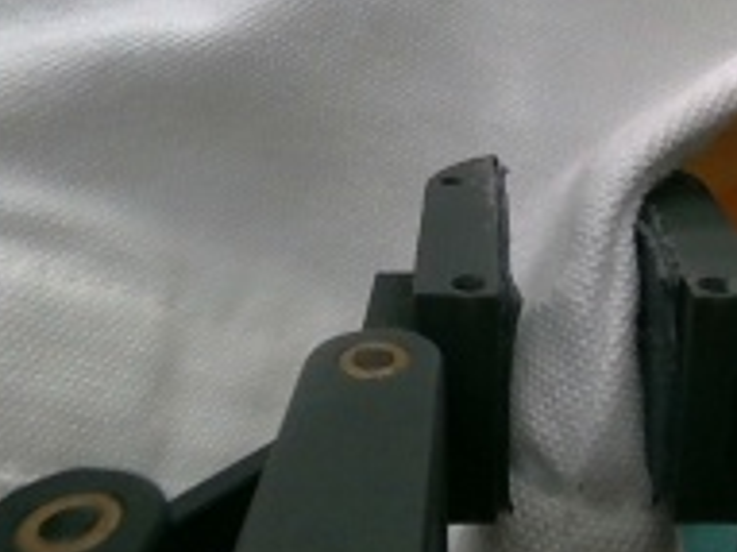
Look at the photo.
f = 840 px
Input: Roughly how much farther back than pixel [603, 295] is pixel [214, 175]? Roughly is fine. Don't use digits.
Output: Sixty millimetres
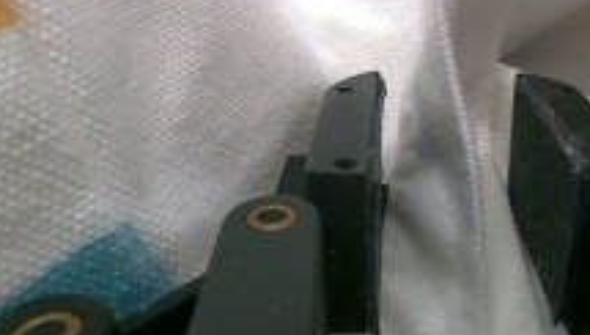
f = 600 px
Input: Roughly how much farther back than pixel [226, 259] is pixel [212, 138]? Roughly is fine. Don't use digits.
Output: Twenty-nine millimetres
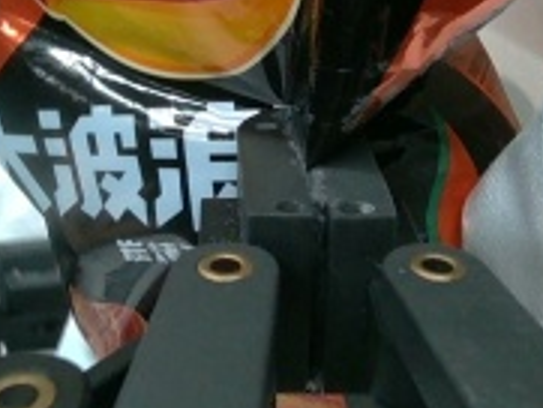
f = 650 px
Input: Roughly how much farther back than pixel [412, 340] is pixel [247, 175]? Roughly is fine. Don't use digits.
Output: Twenty-four millimetres
